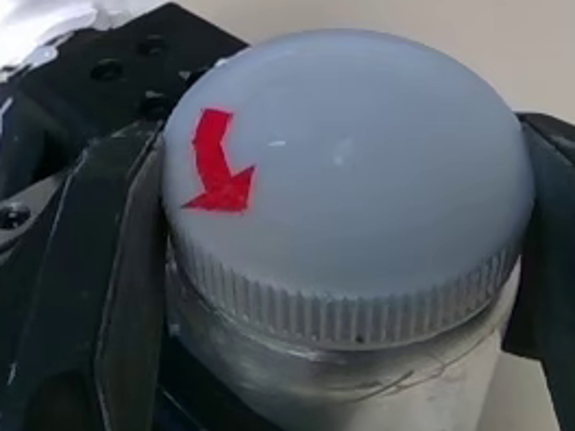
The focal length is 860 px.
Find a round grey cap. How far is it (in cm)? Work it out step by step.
Pixel: (351, 173)
Endpoints: (164, 189), (532, 189)
Size in pixels = 532 - 164 = 368 px
Actual size ≈ 5.0 cm
Depth = focal length × actual size / size in pixels = 860 × 5.0 / 368 = 11.7 cm
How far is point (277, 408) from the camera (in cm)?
11.7
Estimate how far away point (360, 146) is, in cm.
11.8
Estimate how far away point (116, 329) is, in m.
0.09
